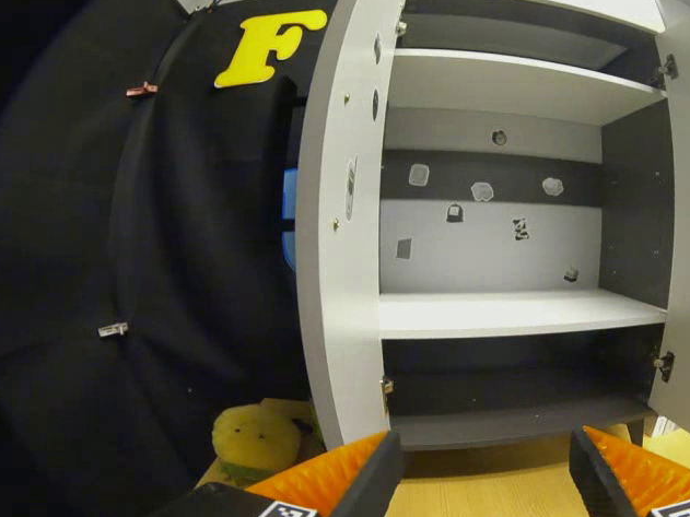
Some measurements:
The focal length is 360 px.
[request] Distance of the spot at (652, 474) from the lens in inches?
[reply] Approximately 2.4 inches.
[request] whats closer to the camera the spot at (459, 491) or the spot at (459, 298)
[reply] The spot at (459, 491).
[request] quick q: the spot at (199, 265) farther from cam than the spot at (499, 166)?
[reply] Yes
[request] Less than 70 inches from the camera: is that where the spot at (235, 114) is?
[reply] Yes
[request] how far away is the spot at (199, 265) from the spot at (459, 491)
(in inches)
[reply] Estimated: 31.2 inches.
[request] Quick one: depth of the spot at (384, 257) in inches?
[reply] Its depth is about 28.5 inches.
